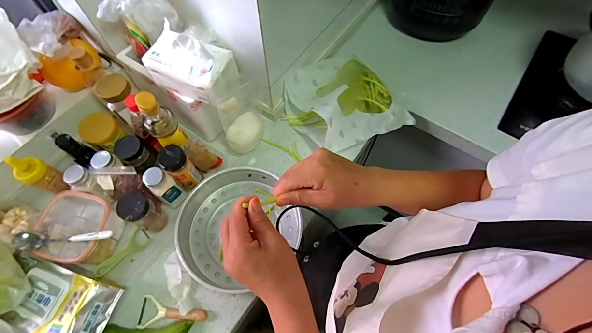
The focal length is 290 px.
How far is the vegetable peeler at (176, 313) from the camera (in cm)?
57.0
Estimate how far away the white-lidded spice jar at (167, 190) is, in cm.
63.5
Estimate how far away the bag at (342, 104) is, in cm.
72.9
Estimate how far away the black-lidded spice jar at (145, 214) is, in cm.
61.2
